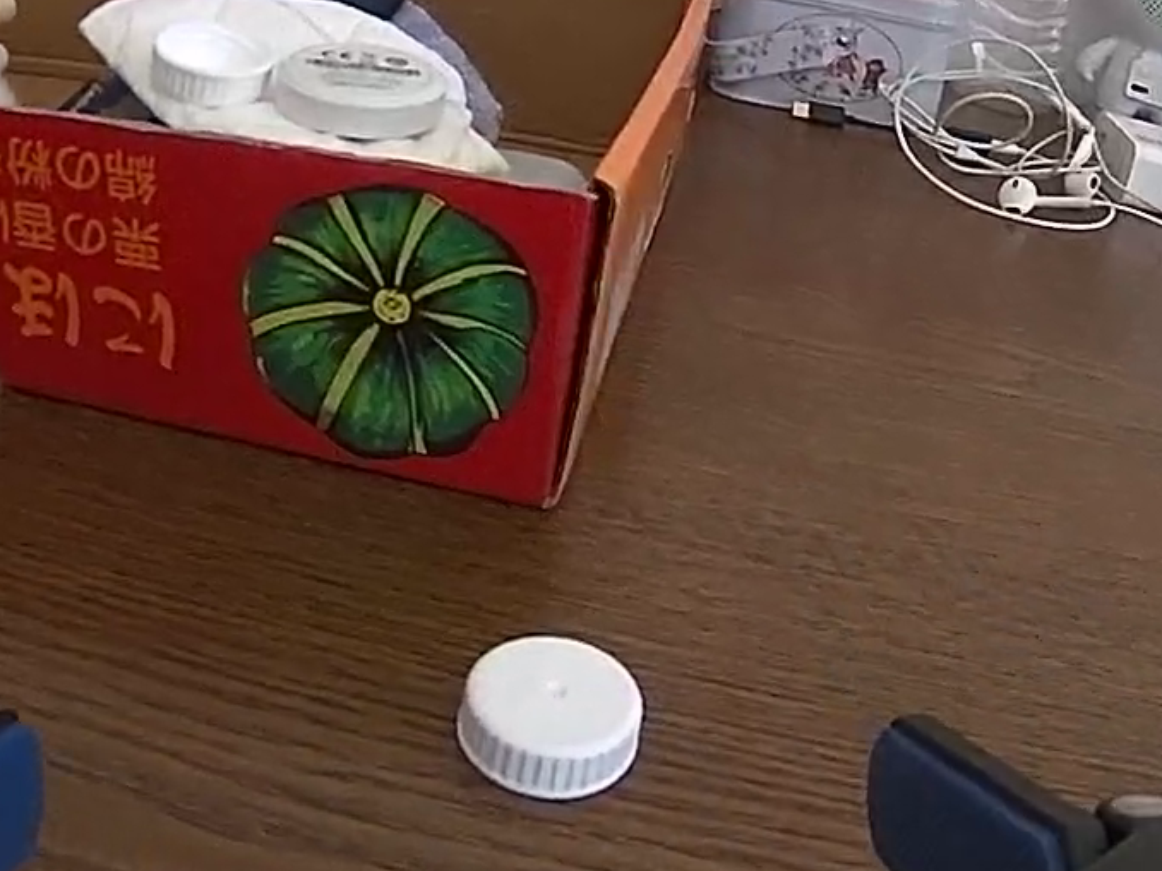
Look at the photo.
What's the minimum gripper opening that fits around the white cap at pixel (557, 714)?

2.9 centimeters

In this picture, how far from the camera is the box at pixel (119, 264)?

25.6 centimeters

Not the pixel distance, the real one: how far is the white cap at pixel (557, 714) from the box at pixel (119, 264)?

12.9 centimeters

